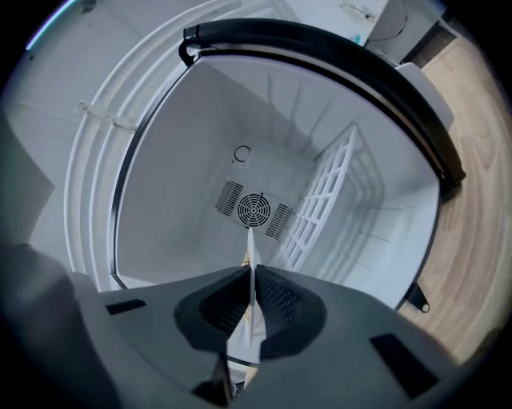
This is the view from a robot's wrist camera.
**need width of the round fan grille
[1] 0.183 m
[2] 0.401 m
[3] 0.083 m**
3

